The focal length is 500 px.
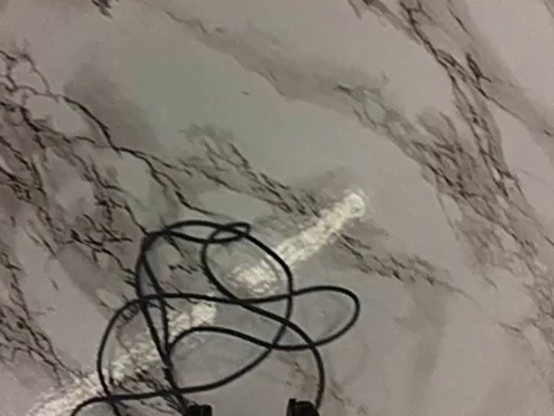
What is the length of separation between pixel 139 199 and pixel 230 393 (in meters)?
0.086

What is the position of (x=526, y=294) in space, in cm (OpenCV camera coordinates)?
(11.2, 4.0, 20.6)

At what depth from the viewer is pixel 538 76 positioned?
22.8 centimetres

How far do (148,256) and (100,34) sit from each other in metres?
0.106

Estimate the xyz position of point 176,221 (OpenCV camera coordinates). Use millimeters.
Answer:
(-41, 5, 201)

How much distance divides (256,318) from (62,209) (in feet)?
0.302

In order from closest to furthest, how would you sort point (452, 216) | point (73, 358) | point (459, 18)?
1. point (73, 358)
2. point (452, 216)
3. point (459, 18)

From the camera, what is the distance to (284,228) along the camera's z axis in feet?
0.669

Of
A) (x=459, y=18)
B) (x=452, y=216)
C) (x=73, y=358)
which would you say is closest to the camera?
(x=73, y=358)

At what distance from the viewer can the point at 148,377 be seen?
188 mm

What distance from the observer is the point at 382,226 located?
20.7 cm

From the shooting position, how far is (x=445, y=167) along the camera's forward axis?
214 mm

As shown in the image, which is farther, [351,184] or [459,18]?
[459,18]

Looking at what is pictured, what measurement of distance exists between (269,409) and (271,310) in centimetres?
4.0

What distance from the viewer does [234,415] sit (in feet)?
0.616

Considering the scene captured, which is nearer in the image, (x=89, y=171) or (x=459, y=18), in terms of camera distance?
(x=89, y=171)

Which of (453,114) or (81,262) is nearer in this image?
(81,262)

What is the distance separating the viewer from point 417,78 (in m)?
0.222

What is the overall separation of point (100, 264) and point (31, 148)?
0.061m

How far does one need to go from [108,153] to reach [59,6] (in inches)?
3.30

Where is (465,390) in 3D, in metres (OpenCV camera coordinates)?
(0.080, 0.078, 0.196)

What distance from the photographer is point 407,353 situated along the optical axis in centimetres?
19.7

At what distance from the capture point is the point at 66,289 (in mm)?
192
